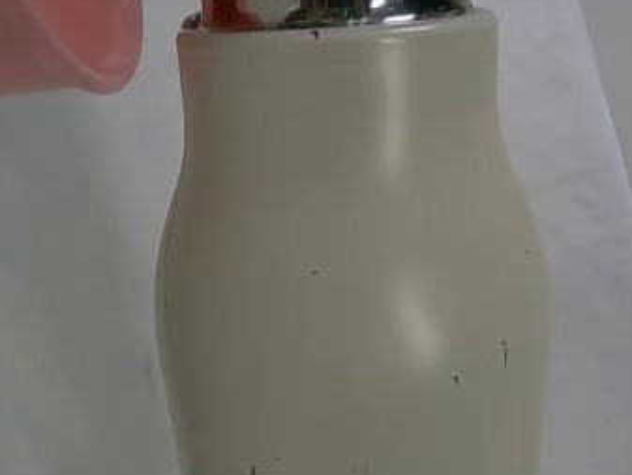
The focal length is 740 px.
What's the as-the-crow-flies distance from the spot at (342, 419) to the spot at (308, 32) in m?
0.053
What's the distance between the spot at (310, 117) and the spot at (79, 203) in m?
0.228
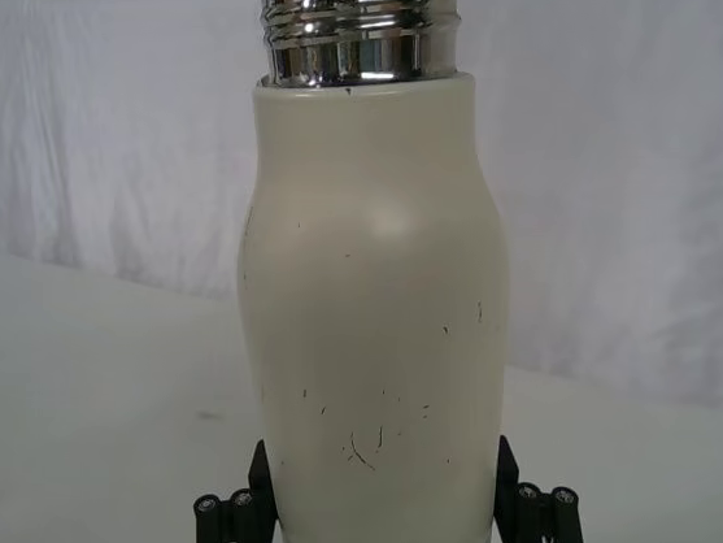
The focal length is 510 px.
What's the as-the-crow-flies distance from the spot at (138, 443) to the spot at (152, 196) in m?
0.356
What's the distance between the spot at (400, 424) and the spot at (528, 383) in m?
0.338
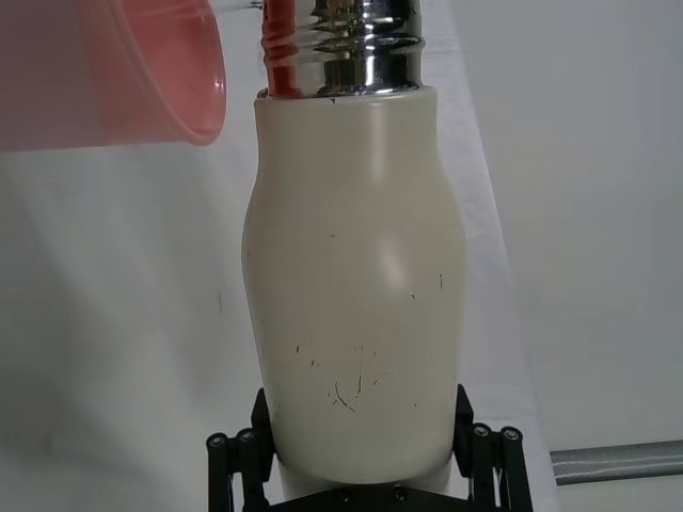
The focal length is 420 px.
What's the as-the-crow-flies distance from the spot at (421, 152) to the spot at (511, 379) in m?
0.482
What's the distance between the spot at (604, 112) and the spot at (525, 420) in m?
0.480
